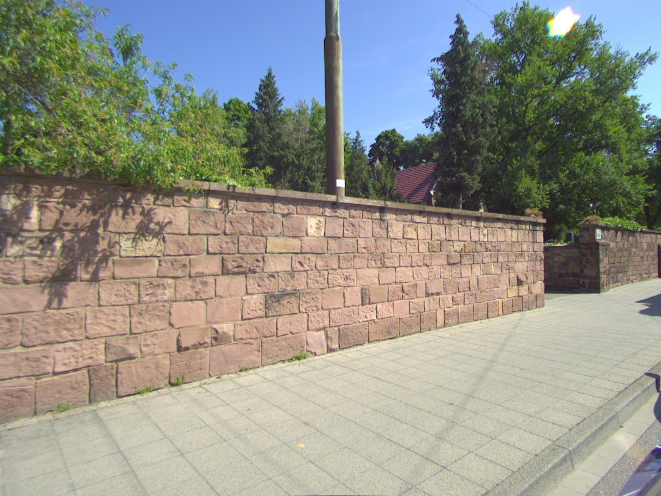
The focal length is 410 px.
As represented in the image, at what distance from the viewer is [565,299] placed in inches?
420

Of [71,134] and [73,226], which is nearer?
[71,134]

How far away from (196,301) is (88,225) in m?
1.18

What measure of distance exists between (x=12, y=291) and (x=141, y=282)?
37.2 inches

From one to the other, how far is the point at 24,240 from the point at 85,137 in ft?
3.02

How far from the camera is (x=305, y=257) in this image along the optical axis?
5017 mm

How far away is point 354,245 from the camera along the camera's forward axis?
5516 millimetres

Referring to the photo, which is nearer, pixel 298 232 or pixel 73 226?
pixel 73 226

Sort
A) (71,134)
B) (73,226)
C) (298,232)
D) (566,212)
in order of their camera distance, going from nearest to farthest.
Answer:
(71,134) < (73,226) < (298,232) < (566,212)

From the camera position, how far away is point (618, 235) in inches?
537

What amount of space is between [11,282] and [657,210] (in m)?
47.5

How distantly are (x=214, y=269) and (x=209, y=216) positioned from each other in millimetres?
533

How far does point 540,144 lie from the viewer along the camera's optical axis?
33.3 metres

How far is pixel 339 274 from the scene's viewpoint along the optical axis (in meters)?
5.34

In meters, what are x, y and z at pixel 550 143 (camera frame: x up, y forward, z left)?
(7.96, 32.12, -17.49)

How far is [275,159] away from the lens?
2573 cm

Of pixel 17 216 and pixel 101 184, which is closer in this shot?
pixel 17 216

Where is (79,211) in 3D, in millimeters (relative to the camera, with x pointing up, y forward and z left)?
(303, 3524, 2123)

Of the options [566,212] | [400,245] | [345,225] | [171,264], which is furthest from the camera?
[566,212]

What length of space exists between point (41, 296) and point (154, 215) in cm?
110

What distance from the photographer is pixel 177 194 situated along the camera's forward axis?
13.2ft

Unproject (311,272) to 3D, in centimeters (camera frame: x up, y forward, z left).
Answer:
(-29, 507, 24)

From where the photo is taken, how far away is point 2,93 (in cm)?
323
